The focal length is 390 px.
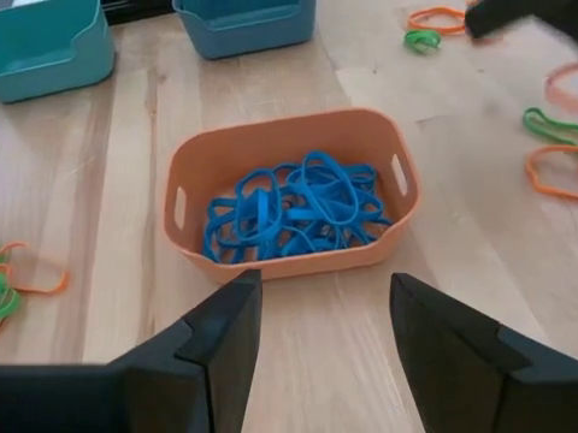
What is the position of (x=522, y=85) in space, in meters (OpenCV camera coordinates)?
(0.216, -0.121, 0.357)

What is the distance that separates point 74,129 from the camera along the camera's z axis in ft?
1.30

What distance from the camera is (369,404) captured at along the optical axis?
0.21 meters

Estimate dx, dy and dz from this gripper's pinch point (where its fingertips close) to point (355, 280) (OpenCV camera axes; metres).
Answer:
(0.033, 0.024, 0.151)

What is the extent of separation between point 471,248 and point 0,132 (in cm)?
46.0

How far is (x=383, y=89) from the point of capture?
1.234 ft

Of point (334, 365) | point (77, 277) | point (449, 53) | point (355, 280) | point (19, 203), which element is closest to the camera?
point (334, 365)

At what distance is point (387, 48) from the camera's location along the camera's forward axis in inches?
16.43

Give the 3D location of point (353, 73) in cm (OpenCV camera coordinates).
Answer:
(6.6, -14.5, 39.6)

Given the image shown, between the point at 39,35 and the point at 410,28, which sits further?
the point at 39,35

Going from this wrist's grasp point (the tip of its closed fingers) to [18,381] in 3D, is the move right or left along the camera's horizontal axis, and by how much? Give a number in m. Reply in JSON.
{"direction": "left", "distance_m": 0.036}

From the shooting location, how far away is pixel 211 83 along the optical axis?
1.360 feet

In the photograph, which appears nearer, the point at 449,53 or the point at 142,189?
the point at 142,189

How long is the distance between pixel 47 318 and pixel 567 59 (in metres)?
0.50

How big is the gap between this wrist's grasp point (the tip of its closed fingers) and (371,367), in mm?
140

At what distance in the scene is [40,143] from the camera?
1.268 ft

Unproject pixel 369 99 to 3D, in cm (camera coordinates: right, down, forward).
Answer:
(7.6, -11.1, 37.0)

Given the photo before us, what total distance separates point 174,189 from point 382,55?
0.911 ft

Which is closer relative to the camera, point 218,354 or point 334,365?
point 218,354

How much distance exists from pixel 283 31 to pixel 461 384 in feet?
1.38

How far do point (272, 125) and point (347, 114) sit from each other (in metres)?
0.05

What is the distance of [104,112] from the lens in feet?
1.33

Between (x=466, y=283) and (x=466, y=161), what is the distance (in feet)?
0.36

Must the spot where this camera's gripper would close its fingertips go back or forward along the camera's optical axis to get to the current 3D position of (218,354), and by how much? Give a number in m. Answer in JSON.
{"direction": "back", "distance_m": 0.048}

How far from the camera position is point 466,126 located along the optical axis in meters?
0.33

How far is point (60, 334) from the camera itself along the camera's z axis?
0.26m

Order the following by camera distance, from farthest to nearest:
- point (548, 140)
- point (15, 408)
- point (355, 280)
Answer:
point (548, 140) → point (355, 280) → point (15, 408)
